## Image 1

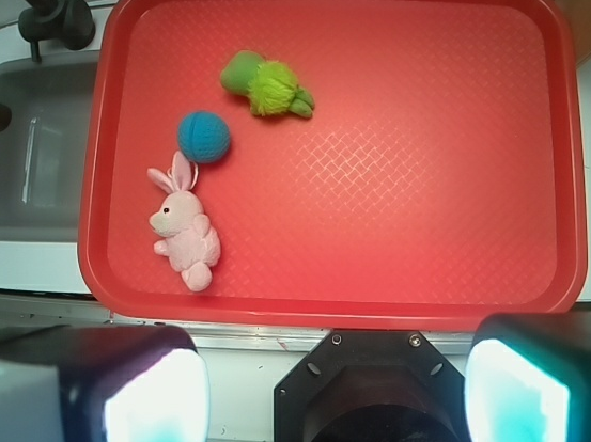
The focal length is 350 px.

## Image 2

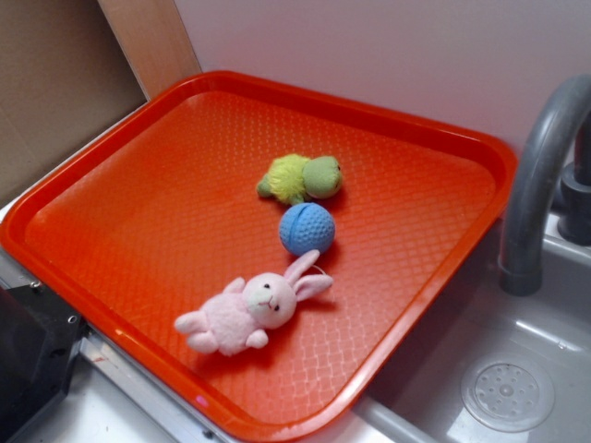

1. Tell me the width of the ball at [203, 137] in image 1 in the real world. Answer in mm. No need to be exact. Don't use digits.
forty-three millimetres
